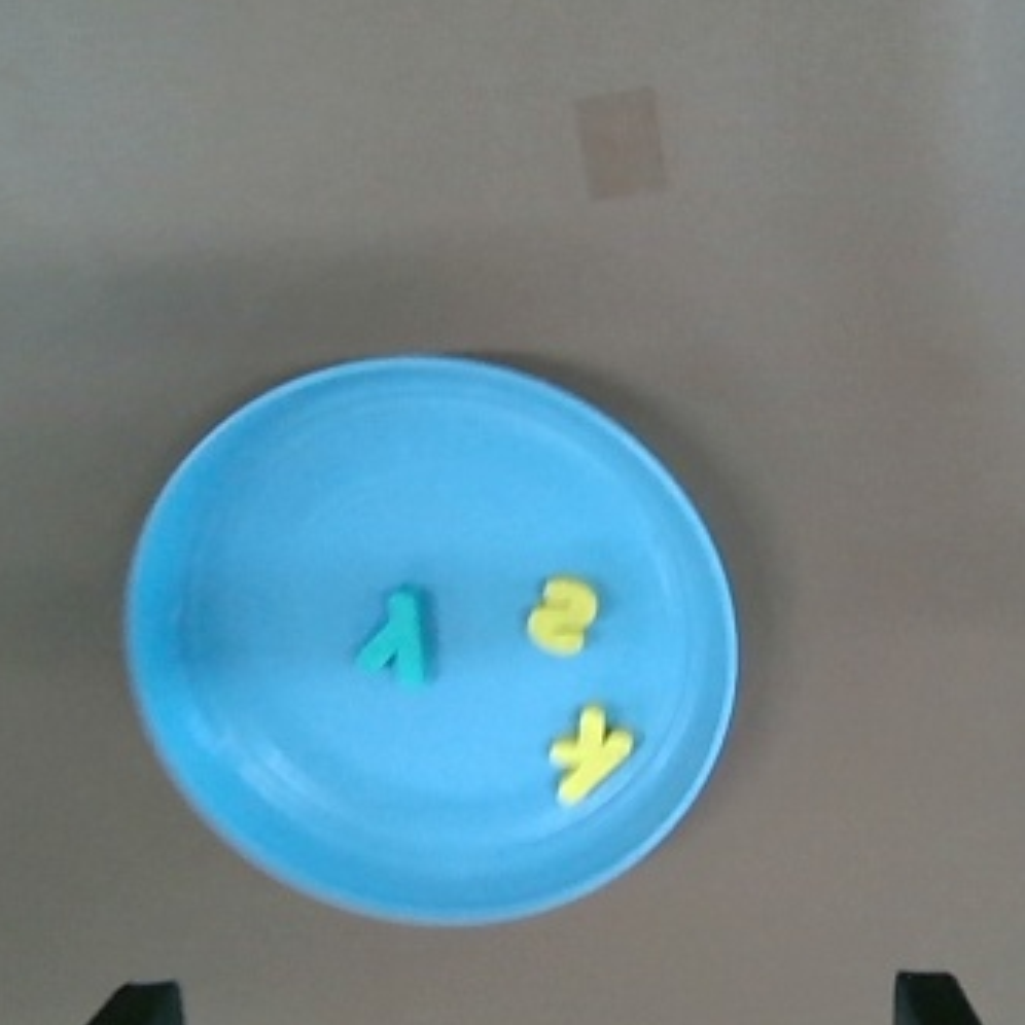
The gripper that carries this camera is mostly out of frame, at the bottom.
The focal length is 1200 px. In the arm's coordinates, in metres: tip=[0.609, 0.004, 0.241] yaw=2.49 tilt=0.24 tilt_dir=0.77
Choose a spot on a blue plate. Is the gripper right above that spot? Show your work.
Blue plate: pixel (381, 489)
Where the gripper would land: (614, 505)
Offset right in the image ≈ -0.076 m
Offset up in the image ≈ 0.005 m
Image right, in the arm's axes = (cos(yaw), sin(yaw)) = (cos(2.49), sin(2.49)) = (-0.795, 0.606)
Image up, in the arm's axes = (-sin(yaw), cos(yaw)) = (-0.606, -0.795)
Move = offset right × image right + offset up × image up = -0.076 × (-0.795, 0.606) + 0.005 × (-0.606, -0.795) = (0.057, -0.050) m
Goal = tip + move = (0.609, 0.004) + (0.057, -0.050) = (0.666, -0.046) m
Length of the move = √(0.057² + (-0.050)²) = 0.076 m
Lined up (within 0.02 m)? 0.076 ≥ 0.02, so no
